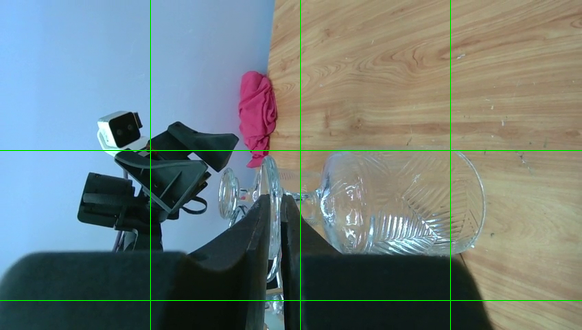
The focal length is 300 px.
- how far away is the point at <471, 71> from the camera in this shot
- Roughly 33.5 centimeters.
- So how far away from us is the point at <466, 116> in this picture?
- Roughly 33.7 centimeters.
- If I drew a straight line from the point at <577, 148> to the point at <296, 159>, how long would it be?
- Roughly 47.1 centimeters.
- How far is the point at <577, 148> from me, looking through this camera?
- Roughly 25.2 centimeters.
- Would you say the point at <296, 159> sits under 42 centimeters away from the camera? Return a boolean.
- False
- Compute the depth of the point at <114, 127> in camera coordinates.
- Roughly 38.6 centimeters.
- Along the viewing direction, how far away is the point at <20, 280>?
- Roughly 3.2 centimeters.
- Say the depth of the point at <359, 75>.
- Roughly 50.4 centimeters.
